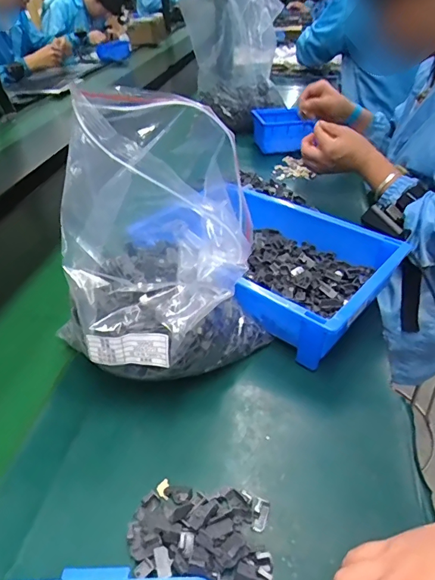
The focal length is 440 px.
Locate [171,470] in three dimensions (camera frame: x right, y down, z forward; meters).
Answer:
(-0.039, 0.155, 0.374)

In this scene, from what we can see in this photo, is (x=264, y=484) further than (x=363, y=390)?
No

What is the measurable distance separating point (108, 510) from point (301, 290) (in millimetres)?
302

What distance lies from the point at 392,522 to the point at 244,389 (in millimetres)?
176

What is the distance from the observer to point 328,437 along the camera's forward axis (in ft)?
1.368

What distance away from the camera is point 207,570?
0.997 feet

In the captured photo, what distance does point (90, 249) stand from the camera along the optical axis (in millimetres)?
368

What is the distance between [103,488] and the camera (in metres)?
0.364

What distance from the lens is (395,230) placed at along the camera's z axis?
683mm

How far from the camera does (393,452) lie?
1.305ft

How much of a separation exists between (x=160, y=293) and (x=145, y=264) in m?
0.064

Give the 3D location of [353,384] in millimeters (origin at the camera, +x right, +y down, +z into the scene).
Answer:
(145, 102, 467)

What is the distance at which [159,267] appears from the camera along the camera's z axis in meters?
0.453

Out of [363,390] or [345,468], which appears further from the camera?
[363,390]

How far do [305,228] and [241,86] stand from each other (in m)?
0.672

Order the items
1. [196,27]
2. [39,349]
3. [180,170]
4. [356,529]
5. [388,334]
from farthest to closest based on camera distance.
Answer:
[196,27] > [388,334] > [39,349] > [180,170] > [356,529]

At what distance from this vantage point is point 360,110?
883 mm

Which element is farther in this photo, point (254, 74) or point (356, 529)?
point (254, 74)

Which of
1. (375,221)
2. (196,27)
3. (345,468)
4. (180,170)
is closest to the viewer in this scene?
(345,468)

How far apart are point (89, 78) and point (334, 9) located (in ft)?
4.127

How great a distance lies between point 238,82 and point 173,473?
1036 mm

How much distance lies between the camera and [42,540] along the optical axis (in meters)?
0.328

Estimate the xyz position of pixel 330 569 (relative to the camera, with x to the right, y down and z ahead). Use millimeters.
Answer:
(81, 202, 315)
